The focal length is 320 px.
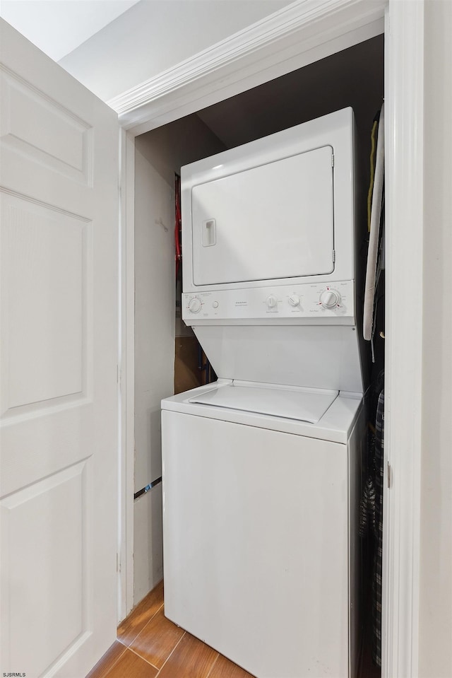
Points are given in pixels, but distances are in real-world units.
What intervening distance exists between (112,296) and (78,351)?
10.4 inches

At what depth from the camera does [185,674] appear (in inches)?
45.9

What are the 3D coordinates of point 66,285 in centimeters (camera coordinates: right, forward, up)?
(-53, 108, 18)

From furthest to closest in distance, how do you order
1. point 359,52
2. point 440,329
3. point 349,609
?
point 359,52
point 349,609
point 440,329

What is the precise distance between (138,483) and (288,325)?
0.98 m

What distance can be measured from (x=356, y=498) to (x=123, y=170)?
1.56 meters

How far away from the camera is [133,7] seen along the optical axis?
4.16 feet

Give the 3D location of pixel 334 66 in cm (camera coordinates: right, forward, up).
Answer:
(51, 151, 128)

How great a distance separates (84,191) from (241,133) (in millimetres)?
1354

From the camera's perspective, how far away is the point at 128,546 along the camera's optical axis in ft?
4.61

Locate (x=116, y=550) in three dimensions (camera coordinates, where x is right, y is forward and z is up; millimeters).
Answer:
(-448, 1321, -866)

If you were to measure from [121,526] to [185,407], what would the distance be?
0.60 meters

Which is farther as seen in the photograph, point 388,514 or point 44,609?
point 44,609

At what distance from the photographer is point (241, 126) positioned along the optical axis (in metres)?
1.98

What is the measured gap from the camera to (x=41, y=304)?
39.2 inches

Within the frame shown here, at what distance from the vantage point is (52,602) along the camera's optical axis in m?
1.03

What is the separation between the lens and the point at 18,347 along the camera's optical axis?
934 mm

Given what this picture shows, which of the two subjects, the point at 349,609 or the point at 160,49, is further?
the point at 160,49

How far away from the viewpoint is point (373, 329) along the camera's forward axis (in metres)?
1.25

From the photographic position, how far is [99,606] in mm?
1198

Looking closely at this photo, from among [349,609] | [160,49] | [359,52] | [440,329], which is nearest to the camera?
[440,329]

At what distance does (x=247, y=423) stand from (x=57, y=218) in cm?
93

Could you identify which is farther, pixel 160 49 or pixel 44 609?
pixel 160 49
